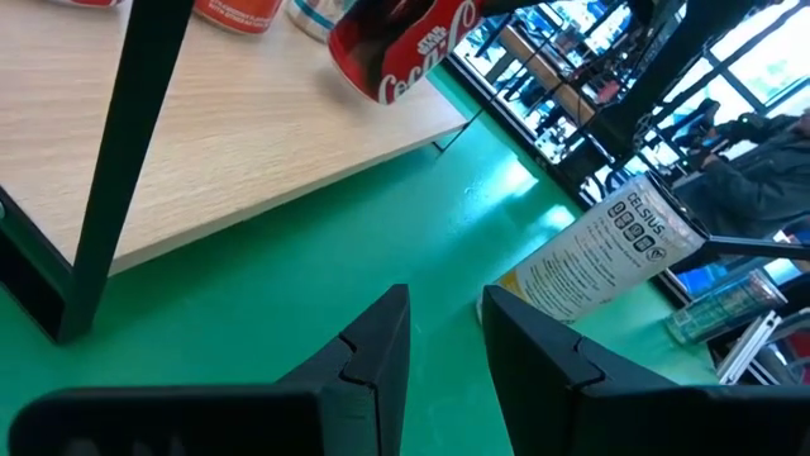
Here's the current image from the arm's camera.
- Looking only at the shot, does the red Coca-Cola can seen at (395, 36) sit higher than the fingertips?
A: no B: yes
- B
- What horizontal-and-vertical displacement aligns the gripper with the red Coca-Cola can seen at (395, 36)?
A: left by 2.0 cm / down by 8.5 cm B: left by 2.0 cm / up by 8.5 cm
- B
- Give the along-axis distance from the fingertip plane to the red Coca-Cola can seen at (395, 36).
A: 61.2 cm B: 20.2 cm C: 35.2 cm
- B
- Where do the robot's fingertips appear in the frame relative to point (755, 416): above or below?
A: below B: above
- B
